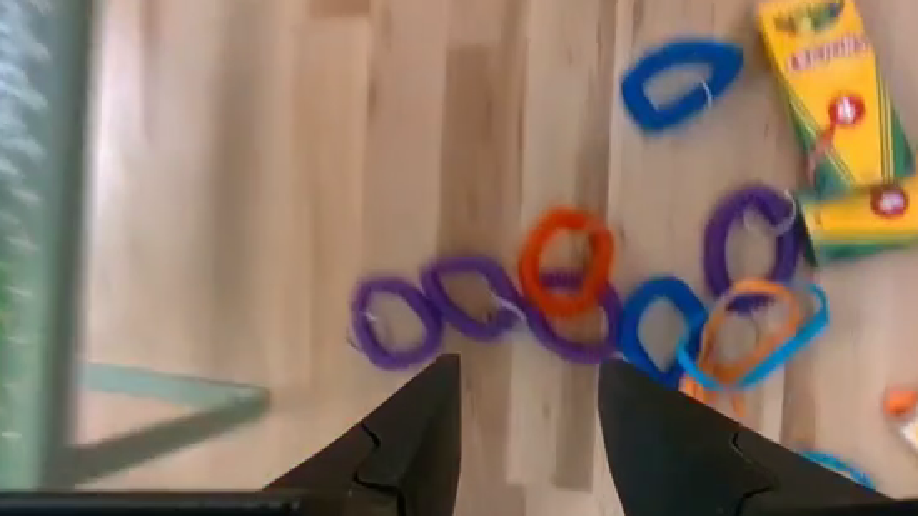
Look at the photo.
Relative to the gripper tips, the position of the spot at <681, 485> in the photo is lower.
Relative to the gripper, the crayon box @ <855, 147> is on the right.
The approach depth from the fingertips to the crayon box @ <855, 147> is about 0.144 m.
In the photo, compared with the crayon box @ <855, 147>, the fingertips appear lower.
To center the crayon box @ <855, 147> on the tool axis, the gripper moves 0.153 m right and 0.036 m up.
